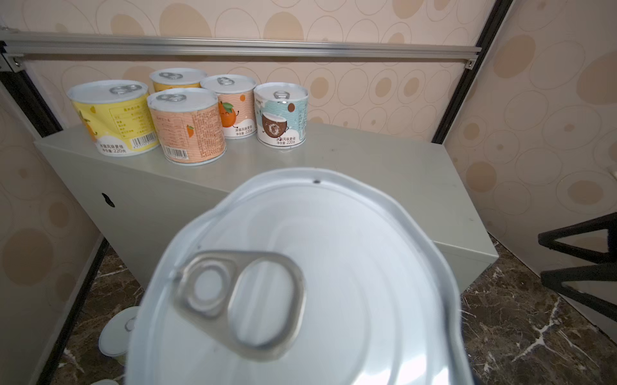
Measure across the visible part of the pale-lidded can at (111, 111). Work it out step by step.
Physical span: about 8.8 cm
Opposite edges: (105, 80), (120, 156)
Span in the image = sqrt((120 - 105)^2 + (156 - 80)^2) = 77 px
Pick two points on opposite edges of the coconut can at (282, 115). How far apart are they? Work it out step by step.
Physical span: about 6.9 cm
Opposite edges: (255, 115), (307, 115)
Span in the image = 307 - 255 = 52 px
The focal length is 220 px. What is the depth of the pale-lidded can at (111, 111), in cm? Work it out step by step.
Depth = focal length * physical span / span in the image = 220 * 8.8 / 77 = 25.1 cm
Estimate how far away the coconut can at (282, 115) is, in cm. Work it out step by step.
Depth = focal length * physical span / span in the image = 220 * 6.9 / 52 = 29.2 cm
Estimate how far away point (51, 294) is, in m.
0.467
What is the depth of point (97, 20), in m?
0.431
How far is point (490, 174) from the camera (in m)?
0.748
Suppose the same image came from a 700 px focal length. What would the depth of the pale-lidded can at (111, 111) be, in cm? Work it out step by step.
Depth = focal length * physical span / span in the image = 700 * 8.8 / 77 = 80.0 cm
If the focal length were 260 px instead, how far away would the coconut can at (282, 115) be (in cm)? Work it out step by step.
Depth = focal length * physical span / span in the image = 260 * 6.9 / 52 = 34.5 cm
